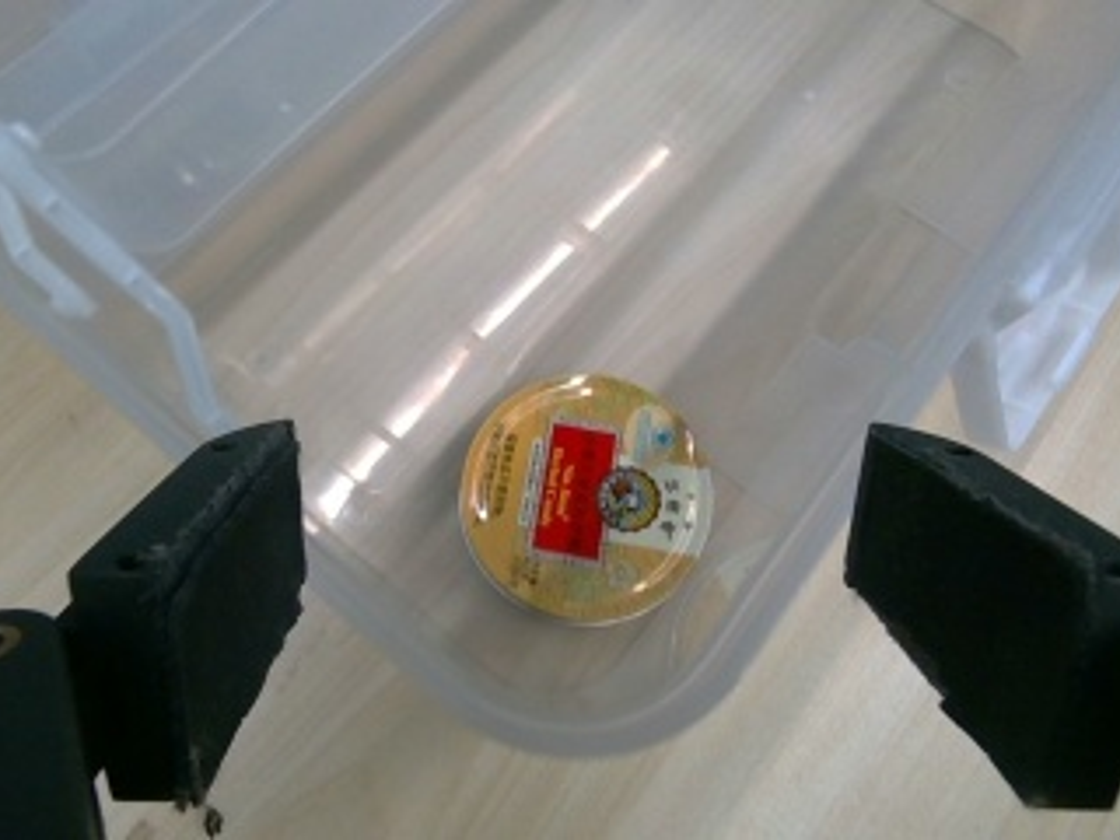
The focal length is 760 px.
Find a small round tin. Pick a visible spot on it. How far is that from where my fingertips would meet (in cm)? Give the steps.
Where the fingertips would meet: at (576, 470), depth ~ 11.4 cm
Small round tin: at (586, 495), depth ~ 20.9 cm
Ahead = object depth - fingertip depth = 20.9 - 11.4 = 9.5 cm
Right of the fingertips ~ 1.1 cm
Down from the fingertips ~ 1.3 cm
Distance = sqrt(ahead**2 + right**2 + down**2) = sqrt(9.5**2 + 1.1**2 + 1.3**2) = 9.7 cm
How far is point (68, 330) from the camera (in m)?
0.255
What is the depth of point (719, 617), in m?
0.224
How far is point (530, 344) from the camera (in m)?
0.254
